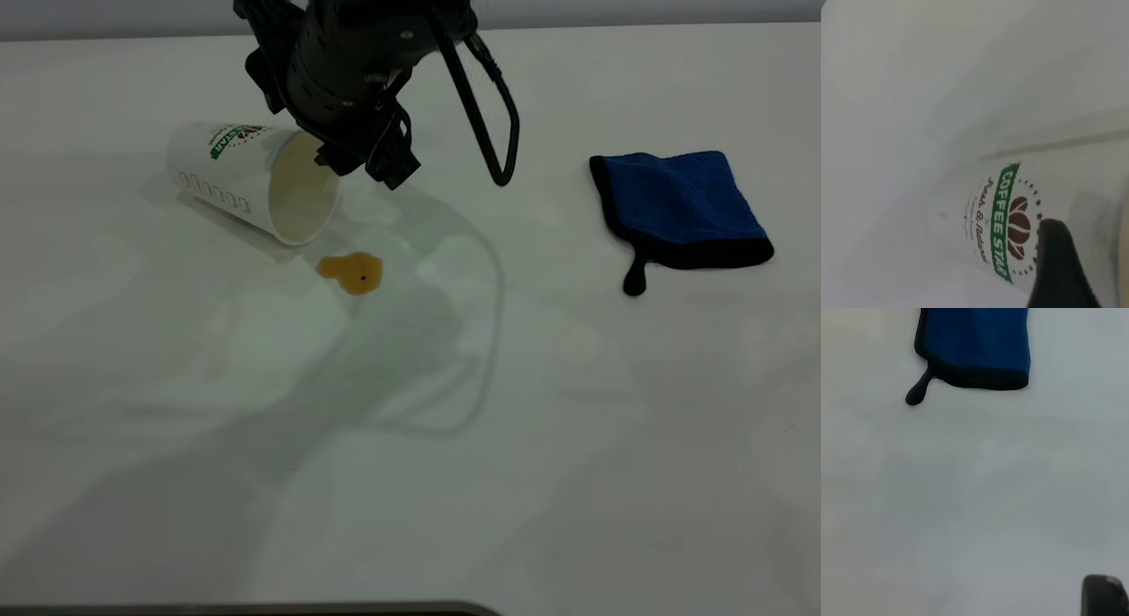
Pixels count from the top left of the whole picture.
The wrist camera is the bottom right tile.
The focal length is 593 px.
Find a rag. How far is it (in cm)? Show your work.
Position in the image: (976, 332)
Edge pixels: (914, 343), (1028, 349)
Apparent size = √((1028 − 914)² + (349 − 343)²) = 114 px
Real size ≈ 11.1 cm
Distance from the camera = focal length × real size / apparent size = 593 × 11.1 / 114 = 57.7 cm
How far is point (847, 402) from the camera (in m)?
0.559
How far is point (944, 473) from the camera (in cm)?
52.4
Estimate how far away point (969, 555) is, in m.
0.489
